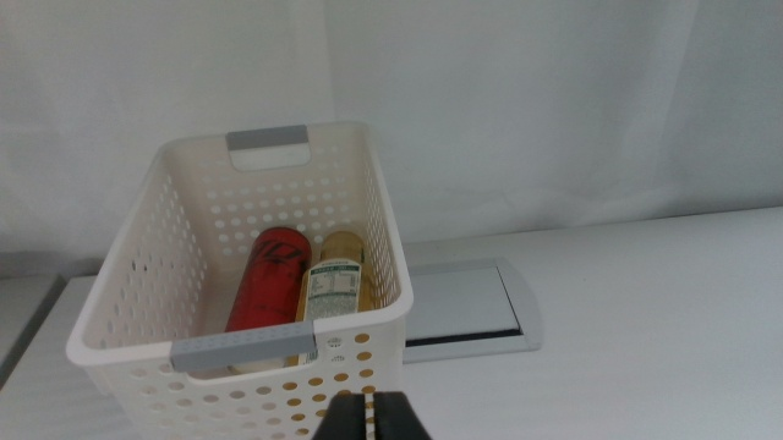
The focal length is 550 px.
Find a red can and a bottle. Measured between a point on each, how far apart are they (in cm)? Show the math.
Red can: at (278, 262), depth ~ 45.3 cm
Bottle: at (338, 286), depth ~ 41.5 cm
Offset across the image ~ 5.5 cm
Depth offset = 45.3 - 41.5 = 3.8 cm
Straight-line distance = sqrt(offset across the image**2 + depth offset**2) = sqrt(5.5**2 + 3.8**2) = 6.7 cm
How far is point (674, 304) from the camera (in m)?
0.488
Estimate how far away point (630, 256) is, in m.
0.546
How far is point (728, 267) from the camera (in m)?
0.517
